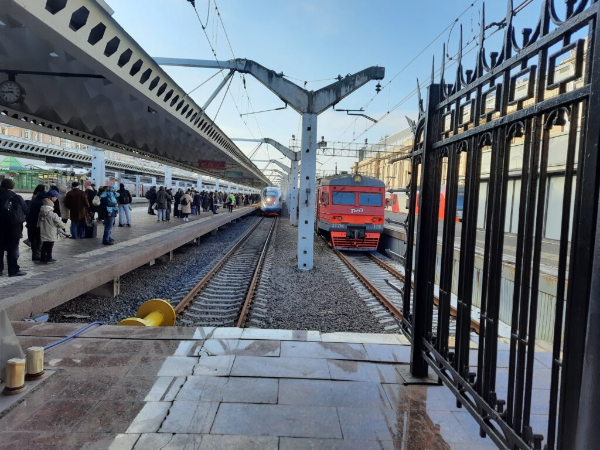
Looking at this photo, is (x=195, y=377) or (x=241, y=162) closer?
(x=195, y=377)

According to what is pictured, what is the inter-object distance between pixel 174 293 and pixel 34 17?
18.0 ft

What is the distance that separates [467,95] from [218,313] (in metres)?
5.59

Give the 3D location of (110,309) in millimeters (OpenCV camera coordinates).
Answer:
(-3496, 1562, 6859)

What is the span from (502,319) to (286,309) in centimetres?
429

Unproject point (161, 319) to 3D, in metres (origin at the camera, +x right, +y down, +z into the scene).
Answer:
(-1.83, 1.24, 4.90)

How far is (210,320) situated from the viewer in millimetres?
6383

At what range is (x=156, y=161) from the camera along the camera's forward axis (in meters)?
19.2

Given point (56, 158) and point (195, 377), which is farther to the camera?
point (56, 158)

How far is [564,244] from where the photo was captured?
155cm

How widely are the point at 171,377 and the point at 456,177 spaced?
2.72 meters

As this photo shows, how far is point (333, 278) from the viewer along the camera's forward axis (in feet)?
32.1

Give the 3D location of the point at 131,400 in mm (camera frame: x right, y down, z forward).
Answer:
(-1244, 1296, 2746)

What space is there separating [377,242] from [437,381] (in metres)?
11.4

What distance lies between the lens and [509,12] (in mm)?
1884

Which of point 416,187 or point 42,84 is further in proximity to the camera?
point 42,84

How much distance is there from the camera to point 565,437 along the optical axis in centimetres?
152

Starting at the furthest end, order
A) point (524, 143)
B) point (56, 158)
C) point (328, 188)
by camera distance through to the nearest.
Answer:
1. point (56, 158)
2. point (328, 188)
3. point (524, 143)

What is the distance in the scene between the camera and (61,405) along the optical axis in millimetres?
2648

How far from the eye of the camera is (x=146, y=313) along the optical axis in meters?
5.02

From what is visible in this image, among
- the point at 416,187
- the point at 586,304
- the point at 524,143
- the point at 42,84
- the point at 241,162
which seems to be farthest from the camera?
the point at 241,162

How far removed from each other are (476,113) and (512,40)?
1.47 feet

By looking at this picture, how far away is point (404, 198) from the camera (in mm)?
29031
